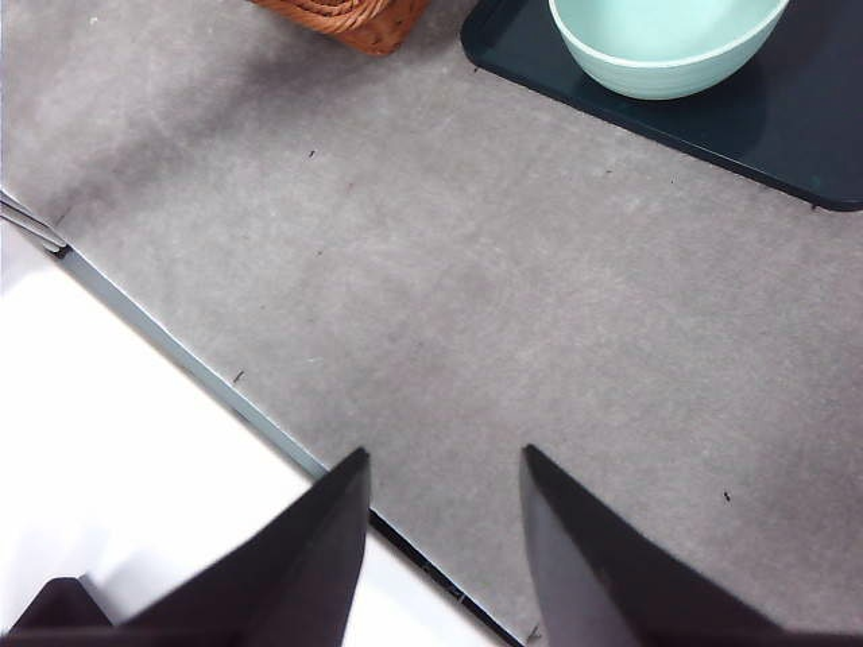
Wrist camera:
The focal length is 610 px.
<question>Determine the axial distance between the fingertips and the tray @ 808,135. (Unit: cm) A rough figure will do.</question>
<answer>Approximately 22cm.</answer>
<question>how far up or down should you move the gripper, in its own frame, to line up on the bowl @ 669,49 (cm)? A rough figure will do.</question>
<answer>You'd move 9cm up.</answer>
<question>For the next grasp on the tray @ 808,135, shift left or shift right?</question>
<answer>right</answer>
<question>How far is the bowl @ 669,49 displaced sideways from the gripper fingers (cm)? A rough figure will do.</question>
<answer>Something like 13cm to the right.</answer>
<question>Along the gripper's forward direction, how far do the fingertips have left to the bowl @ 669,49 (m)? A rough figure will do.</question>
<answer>0.28m ahead.</answer>
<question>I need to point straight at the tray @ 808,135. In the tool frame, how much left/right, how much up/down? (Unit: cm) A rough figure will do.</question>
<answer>You'd move 19cm to the right and 5cm up.</answer>
